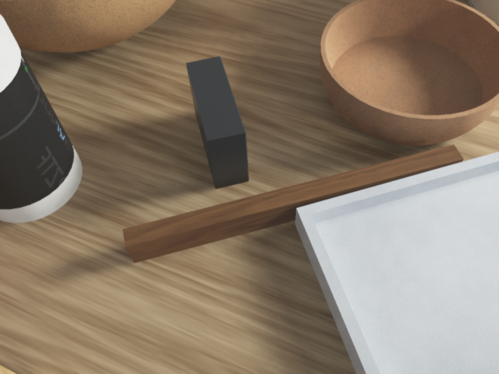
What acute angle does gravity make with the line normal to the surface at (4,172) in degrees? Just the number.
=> 90
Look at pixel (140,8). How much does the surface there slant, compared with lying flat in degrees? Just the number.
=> 72
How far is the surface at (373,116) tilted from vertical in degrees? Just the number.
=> 2
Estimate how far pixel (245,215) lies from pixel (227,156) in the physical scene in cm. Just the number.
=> 3.5
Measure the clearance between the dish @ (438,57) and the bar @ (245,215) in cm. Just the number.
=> 0.8
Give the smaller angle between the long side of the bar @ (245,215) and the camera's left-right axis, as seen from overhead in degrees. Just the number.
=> 16
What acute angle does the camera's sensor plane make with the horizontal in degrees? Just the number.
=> 34
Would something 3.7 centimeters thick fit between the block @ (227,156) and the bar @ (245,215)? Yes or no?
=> No
